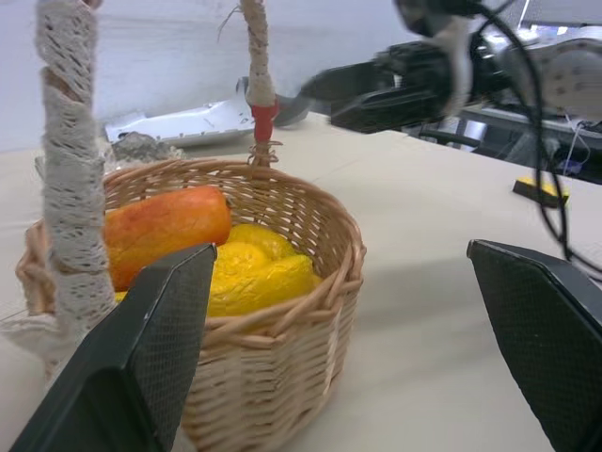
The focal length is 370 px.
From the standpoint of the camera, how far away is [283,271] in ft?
0.736

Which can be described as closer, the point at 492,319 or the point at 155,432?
the point at 155,432

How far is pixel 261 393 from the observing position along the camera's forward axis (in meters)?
0.175

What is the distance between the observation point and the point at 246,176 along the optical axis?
0.319 meters

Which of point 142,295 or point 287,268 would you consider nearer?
point 142,295

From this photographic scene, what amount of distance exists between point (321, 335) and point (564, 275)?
4.81 inches

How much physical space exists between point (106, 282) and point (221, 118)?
0.635m

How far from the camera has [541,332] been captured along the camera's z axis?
71 mm

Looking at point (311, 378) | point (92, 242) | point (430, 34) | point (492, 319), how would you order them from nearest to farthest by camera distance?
point (492, 319) < point (92, 242) < point (311, 378) < point (430, 34)

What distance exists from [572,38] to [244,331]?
32.5cm

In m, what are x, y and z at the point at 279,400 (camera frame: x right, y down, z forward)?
(-0.011, 0.086, 0.184)

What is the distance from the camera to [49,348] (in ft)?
0.420

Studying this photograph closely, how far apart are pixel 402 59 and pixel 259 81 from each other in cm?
11.6

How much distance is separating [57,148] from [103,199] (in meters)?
0.020

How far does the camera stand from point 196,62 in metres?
0.726

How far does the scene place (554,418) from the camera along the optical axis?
6.8 cm

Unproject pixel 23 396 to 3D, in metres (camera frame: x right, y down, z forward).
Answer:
(-0.168, 0.102, 0.220)

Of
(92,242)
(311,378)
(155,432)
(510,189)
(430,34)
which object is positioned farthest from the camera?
(510,189)

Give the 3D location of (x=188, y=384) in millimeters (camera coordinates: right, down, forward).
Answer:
(-24, 33, 78)

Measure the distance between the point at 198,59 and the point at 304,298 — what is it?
701 mm

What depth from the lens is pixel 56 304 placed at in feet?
0.407

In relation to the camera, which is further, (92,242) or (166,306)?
(92,242)

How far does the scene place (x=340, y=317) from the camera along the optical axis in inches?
7.23
